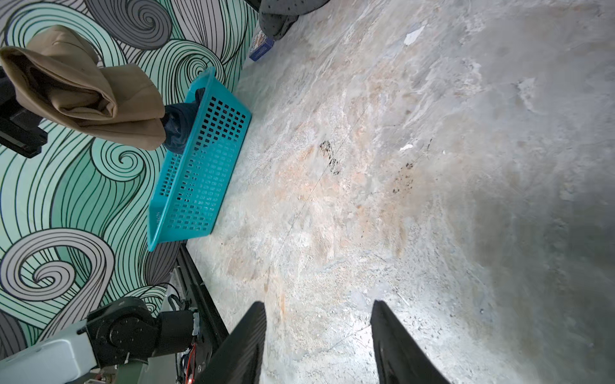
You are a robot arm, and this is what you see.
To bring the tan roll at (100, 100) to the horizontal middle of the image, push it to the right.
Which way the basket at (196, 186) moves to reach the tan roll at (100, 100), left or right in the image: left.
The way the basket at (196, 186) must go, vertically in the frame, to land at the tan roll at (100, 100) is up.
